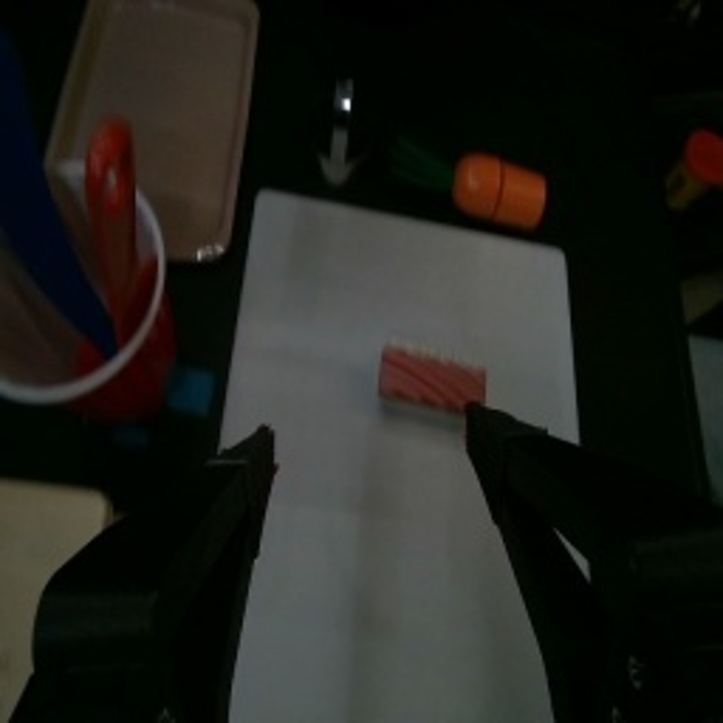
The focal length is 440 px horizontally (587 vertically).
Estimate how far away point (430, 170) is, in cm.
36.5
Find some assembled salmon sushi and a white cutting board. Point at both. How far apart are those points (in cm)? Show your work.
Assembled salmon sushi: pixel (427, 379), depth ≈ 29.8 cm
White cutting board: pixel (340, 594), depth ≈ 29.4 cm
Gap across the image ≈ 12.2 cm
Depth gap = 29.8 - 29.4 = 0.4 cm
Total distance = sqrt(gap across the image^2 + depth gap^2) = sqrt(12.2^2 + 0.4^2) = 12.2 cm
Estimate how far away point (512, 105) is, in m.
0.403
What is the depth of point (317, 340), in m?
0.331
